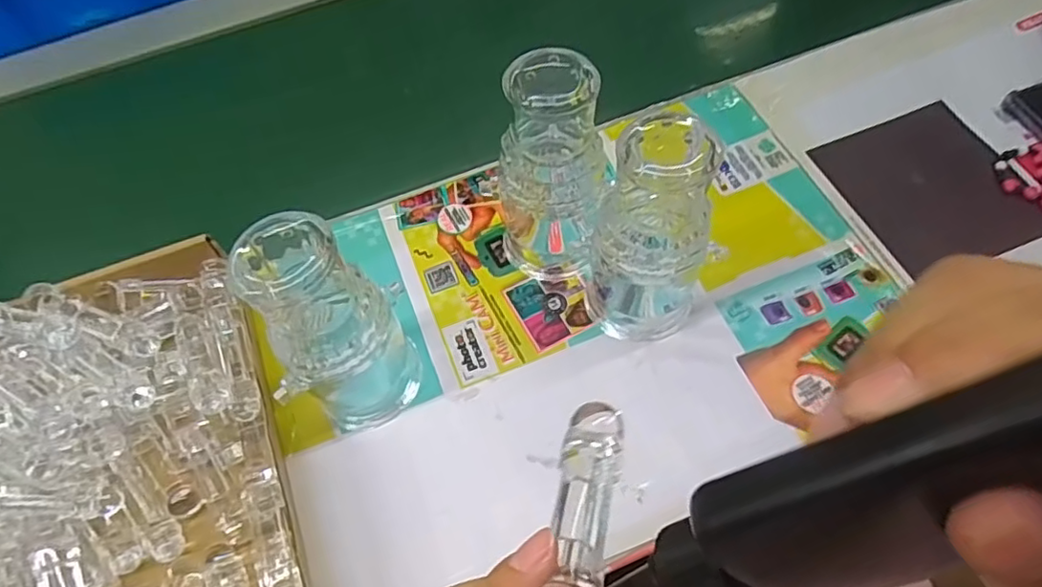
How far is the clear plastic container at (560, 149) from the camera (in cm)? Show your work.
Opposite edges: (553, 47), (553, 281)
Real size ≈ 16.0 cm
Size in the image = 281 − 47 = 234 px
Focal length ≈ 620 px
Distance = focal length × real size ÷ size in the image = 620 × 16.0 ÷ 234 = 42.4 cm
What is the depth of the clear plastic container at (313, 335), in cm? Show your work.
Opposite edges: (271, 214), (383, 423)
Real size ≈ 14.6 cm
Size in the image = √((383 − 271)² + (423 − 214)²) = 237 px
Distance = focal length × real size ÷ size in the image = 620 × 14.6 ÷ 237 = 38.2 cm
